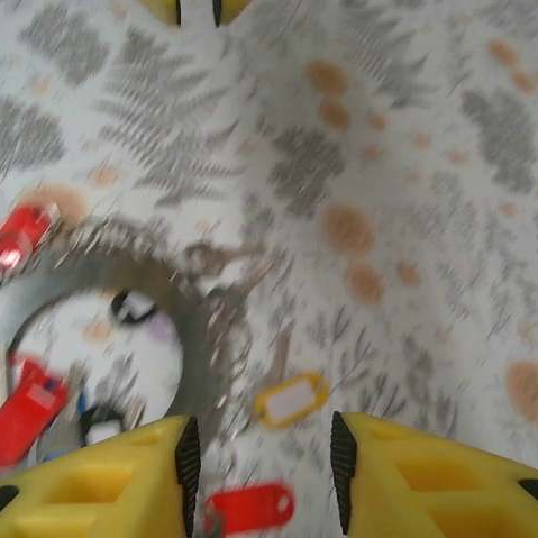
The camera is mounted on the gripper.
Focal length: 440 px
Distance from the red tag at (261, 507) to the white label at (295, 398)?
about 60 mm
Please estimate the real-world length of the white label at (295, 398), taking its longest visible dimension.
about 30 mm
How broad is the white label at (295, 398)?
about 16 mm
